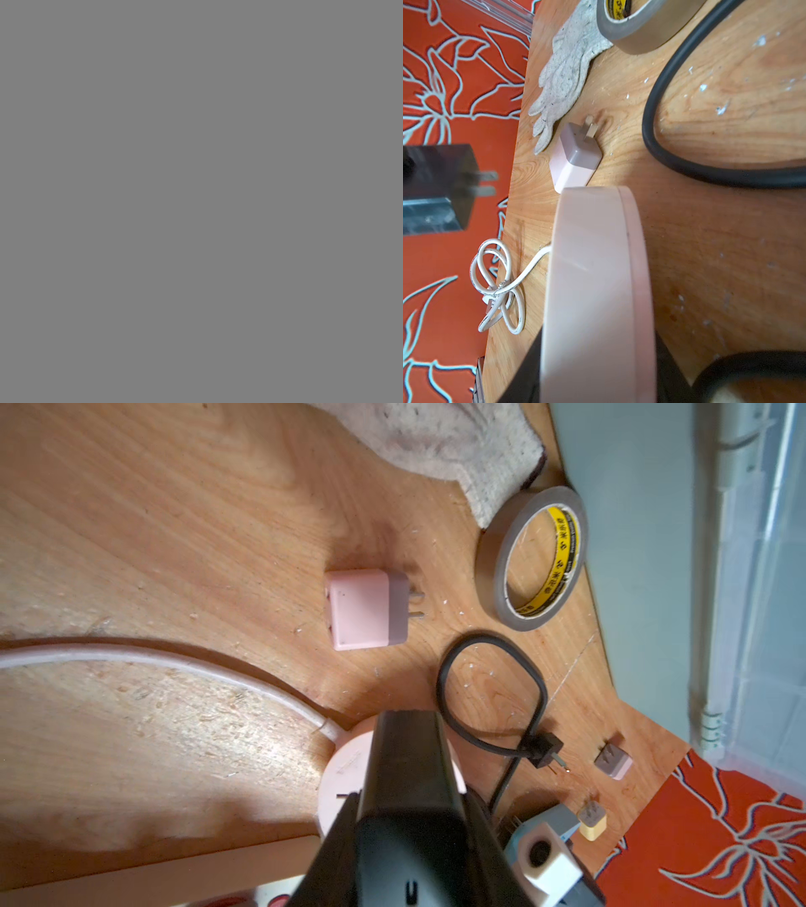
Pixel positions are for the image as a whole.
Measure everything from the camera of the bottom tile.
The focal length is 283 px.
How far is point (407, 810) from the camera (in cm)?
6.4
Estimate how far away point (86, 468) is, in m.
0.112
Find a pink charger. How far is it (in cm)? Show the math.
Position in the image: (363, 607)
Edge pixels: (324, 612), (408, 604)
Size in the image = sqrt((408 - 324)^2 + (612 - 604)^2) = 84 px
Real size ≈ 4.7 cm
Distance = focal length * real size / size in the image = 283 * 4.7 / 84 = 15.8 cm
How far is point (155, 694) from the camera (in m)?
0.149
